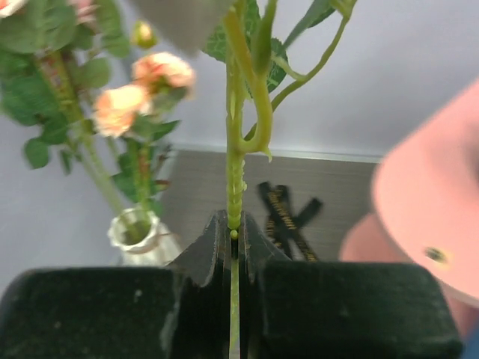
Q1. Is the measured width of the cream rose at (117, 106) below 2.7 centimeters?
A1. Nope

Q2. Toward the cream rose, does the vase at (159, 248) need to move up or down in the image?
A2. up

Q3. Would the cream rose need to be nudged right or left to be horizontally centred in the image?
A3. right

